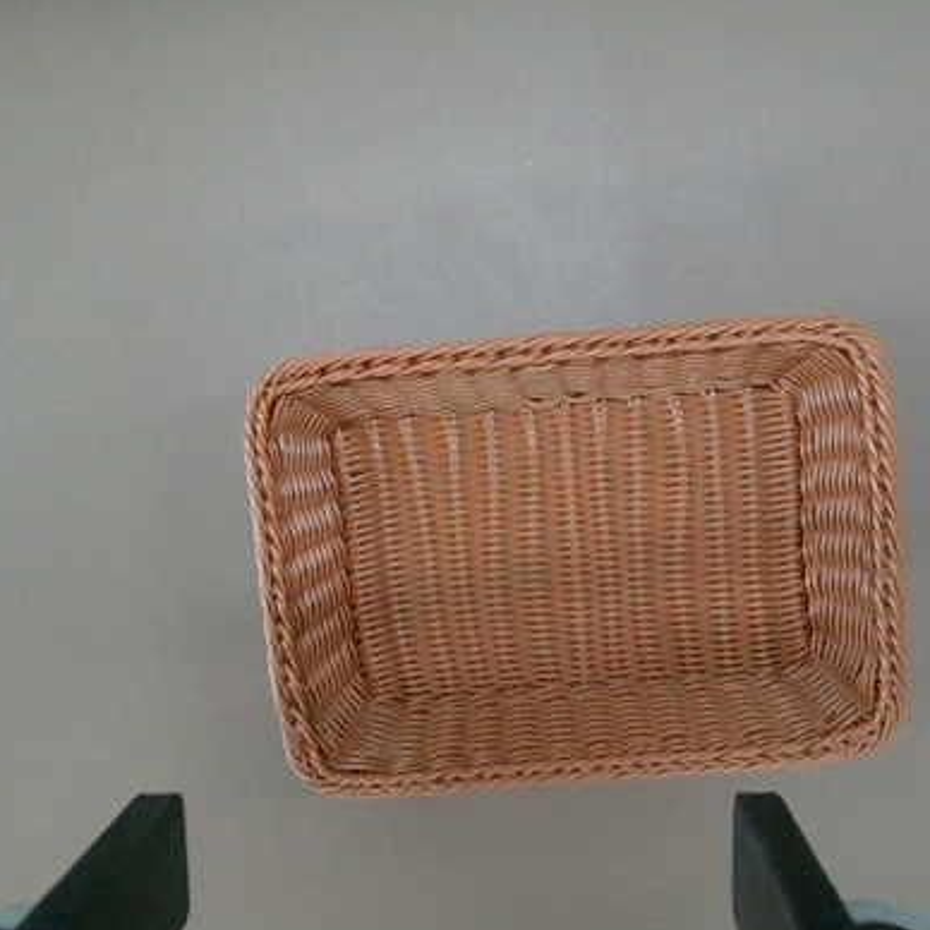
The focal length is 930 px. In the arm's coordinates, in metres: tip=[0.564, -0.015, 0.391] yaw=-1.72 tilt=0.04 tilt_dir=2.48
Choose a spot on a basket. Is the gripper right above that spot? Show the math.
Basket: pixel (557, 554)
Going straight down, the gripper lands at: (516, 487)
Offset right in the image ≈ 0.023 m
Offset up in the image ≈ -0.041 m
Image right, in the arm's axes = (cos(yaw), sin(yaw)) = (cos(-1.72), sin(-1.72)) = (-0.149, -0.989)
Image up, in the arm's axes = (-sin(yaw), cos(yaw)) = (0.989, -0.149)
Move = offset right × image right + offset up × image up = 0.023 × (-0.149, -0.989) + (-0.041) × (0.989, -0.149) = (-0.044, -0.017) m
Goal = tip + move = (0.564, -0.015) + (-0.044, -0.017) = (0.520, -0.032) m
Distance to move = √((-0.044)² + (-0.017)²) = 0.047 m
Lined up (within 0.02 m)? 0.047 ≥ 0.02, so no
